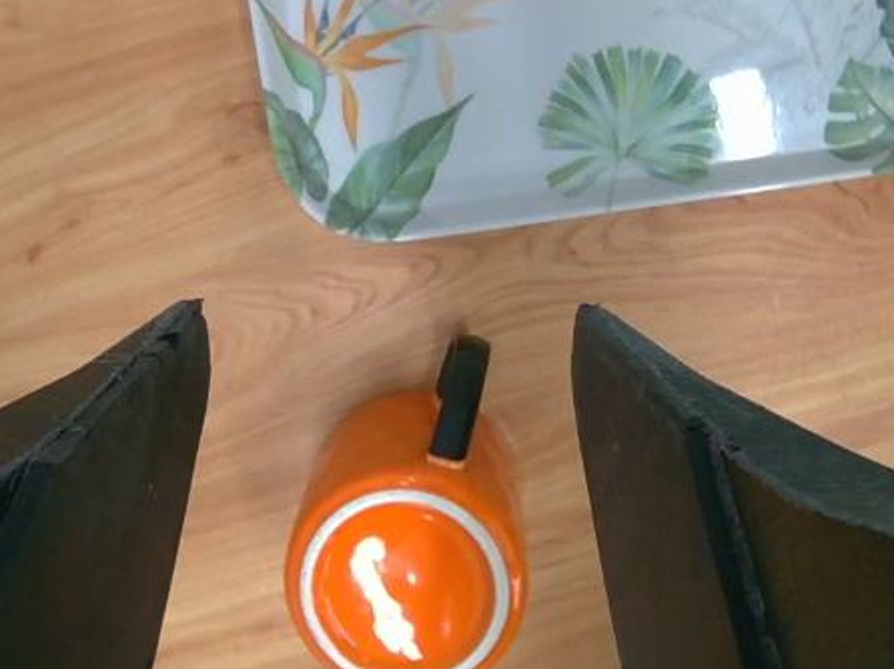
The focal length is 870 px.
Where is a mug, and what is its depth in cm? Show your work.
Pixel: (407, 571)
Opposite edges: (293, 531), (518, 503)
Span in pixels = √((518 − 293)² + (531 − 503)²) = 227 px
Real span ≈ 7.7 cm
Distance from the camera = focal length × real span / span in pixels = 870 × 7.7 / 227 = 29.5 cm
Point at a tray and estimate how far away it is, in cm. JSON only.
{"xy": [608, 7], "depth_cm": 34.6}
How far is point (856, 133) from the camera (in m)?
0.343
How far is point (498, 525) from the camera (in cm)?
28.4
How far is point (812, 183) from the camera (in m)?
0.341
